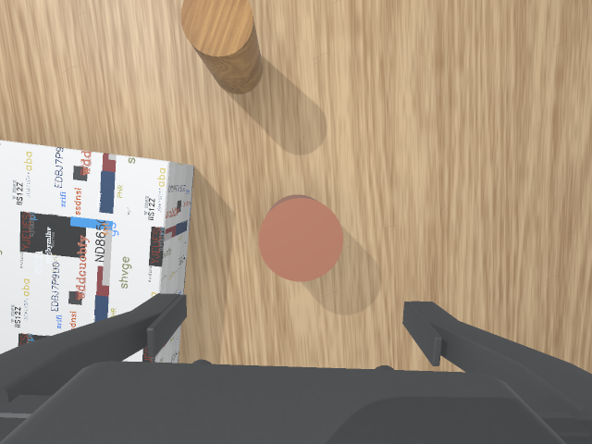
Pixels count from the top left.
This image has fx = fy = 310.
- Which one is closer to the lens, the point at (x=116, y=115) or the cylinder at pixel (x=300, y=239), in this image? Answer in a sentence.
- Of the point at (x=116, y=115) and the cylinder at pixel (x=300, y=239), nearest the camera position is the cylinder at pixel (x=300, y=239).
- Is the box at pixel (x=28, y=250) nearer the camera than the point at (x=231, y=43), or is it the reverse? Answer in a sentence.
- Of the point at (x=231, y=43) and the box at pixel (x=28, y=250), the one nearer the lens is the point at (x=231, y=43).
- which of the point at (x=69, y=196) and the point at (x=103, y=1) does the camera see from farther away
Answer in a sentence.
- Comparing the point at (x=103, y=1) and the point at (x=69, y=196), the more distant object is the point at (x=103, y=1).
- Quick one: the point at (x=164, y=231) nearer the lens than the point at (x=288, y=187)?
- yes
